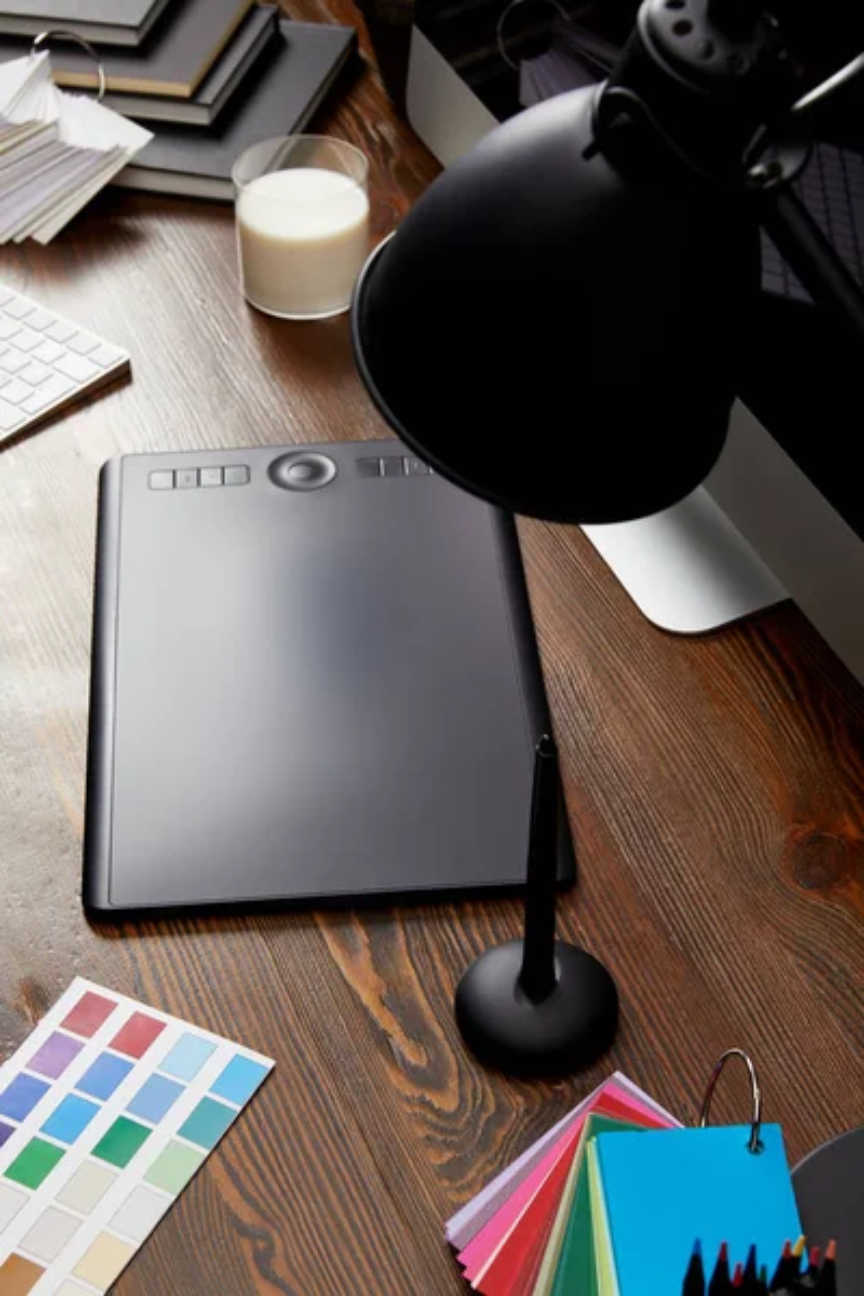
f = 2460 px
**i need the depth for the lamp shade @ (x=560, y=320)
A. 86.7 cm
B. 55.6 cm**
A.

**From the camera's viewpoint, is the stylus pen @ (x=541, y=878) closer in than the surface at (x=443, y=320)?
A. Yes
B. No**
B.

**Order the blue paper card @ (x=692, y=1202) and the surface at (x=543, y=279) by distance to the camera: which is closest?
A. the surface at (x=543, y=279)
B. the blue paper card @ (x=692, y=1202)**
A.

